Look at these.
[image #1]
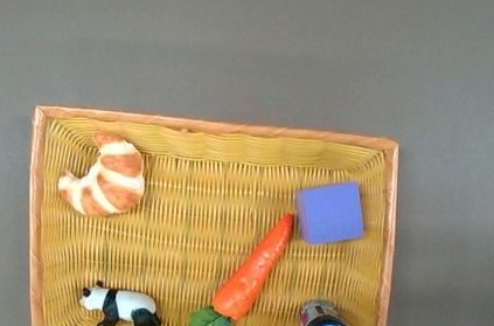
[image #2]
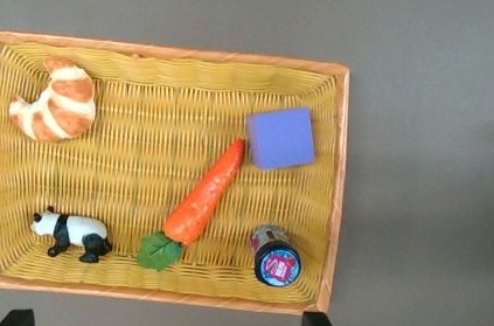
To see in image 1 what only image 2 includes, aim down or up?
Down.
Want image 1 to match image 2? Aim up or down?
Down.
